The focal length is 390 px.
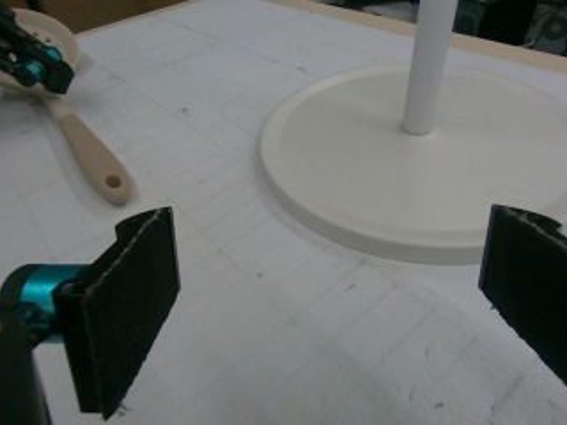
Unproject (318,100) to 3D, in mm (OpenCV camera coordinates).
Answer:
(27, -86, 294)

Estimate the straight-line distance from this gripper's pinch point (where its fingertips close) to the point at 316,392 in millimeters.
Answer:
69

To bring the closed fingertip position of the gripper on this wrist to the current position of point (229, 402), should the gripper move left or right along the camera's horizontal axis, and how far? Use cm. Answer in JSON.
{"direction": "left", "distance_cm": 3.1}

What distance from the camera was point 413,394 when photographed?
0.140 meters

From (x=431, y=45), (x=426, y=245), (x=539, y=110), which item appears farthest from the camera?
(x=539, y=110)

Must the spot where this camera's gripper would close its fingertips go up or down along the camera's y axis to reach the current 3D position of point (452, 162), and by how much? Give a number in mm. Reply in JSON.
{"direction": "up", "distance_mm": 36}

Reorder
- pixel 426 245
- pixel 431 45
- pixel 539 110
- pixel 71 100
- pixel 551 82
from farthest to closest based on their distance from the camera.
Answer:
pixel 71 100, pixel 551 82, pixel 539 110, pixel 431 45, pixel 426 245

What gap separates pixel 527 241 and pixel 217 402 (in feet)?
0.391

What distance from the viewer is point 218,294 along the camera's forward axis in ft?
0.598

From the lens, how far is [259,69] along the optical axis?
0.373m

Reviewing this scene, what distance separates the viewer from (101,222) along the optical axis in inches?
9.05

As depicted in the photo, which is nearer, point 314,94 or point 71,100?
point 314,94

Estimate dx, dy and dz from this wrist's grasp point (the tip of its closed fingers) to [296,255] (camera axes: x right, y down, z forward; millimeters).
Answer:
(-3, 16, 83)

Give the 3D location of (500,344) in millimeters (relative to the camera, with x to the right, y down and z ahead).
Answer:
(86, 52, 150)

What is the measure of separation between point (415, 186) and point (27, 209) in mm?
238

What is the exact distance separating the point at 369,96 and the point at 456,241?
152 millimetres

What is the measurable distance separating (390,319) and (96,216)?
179mm

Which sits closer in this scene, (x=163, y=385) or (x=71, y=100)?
(x=163, y=385)

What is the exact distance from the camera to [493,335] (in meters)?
0.153

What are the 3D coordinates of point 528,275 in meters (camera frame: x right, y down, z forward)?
(0.055, 0.014, 0.086)

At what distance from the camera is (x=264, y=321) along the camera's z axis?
16.9 cm

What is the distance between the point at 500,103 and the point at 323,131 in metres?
0.125

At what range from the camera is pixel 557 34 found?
4.660 ft

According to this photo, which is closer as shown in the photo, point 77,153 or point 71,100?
point 77,153

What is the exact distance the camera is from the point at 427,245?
0.582 ft

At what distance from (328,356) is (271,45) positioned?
36.1cm

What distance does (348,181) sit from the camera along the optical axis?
0.714 feet
